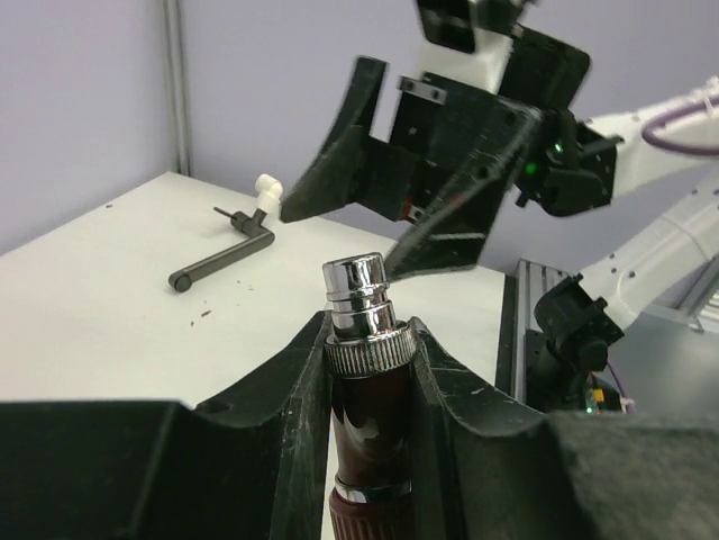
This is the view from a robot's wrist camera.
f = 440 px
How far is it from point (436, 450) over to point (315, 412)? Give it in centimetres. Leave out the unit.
3.4

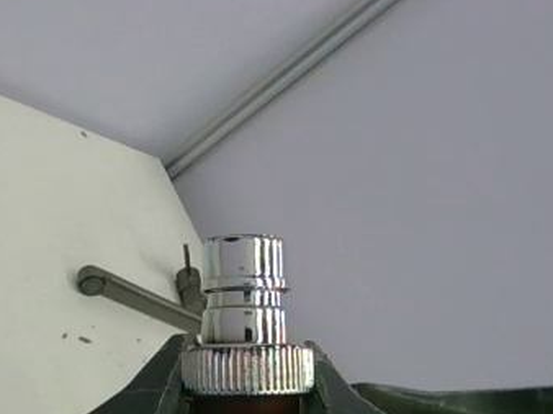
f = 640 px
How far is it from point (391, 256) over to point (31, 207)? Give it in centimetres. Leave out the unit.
46.2

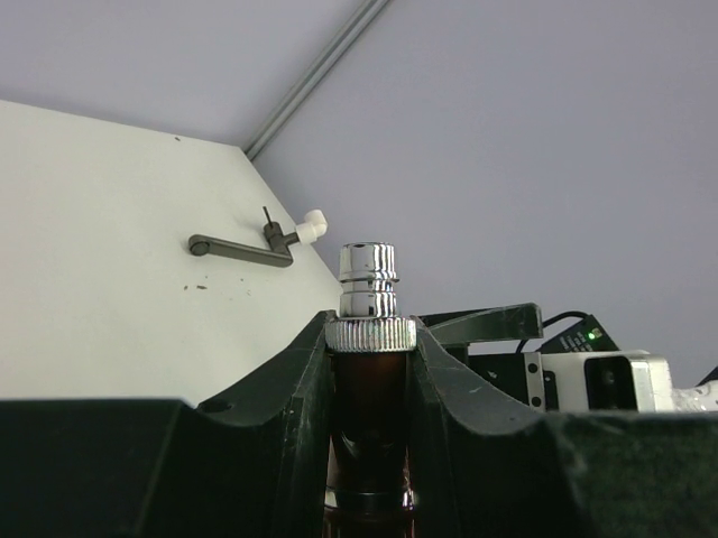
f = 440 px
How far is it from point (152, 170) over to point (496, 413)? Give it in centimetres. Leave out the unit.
70.5

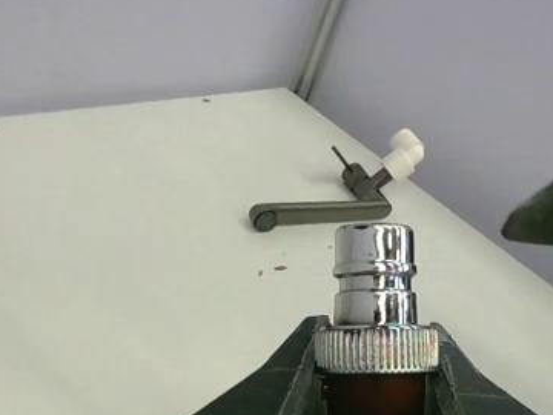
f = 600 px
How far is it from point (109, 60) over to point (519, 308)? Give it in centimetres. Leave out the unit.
56.5

